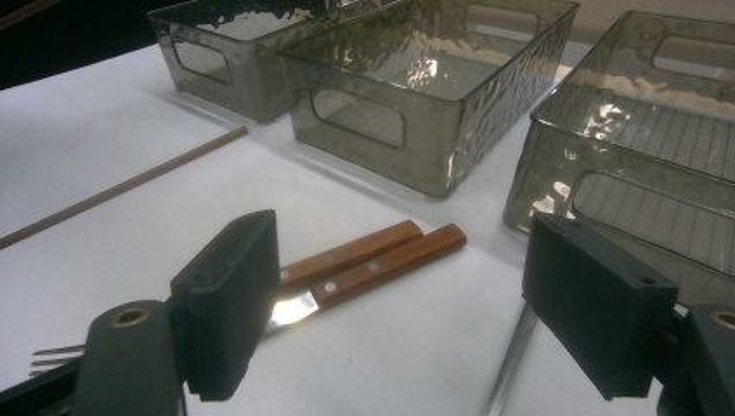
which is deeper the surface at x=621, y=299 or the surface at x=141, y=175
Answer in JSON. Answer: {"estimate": "surface at x=141, y=175"}
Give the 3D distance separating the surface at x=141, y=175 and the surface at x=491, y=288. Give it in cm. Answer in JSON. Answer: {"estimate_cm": 27.3}
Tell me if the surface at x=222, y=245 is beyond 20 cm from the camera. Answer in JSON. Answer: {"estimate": false}
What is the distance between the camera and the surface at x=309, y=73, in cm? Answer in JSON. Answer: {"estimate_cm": 26.9}
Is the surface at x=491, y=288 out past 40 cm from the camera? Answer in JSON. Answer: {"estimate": false}
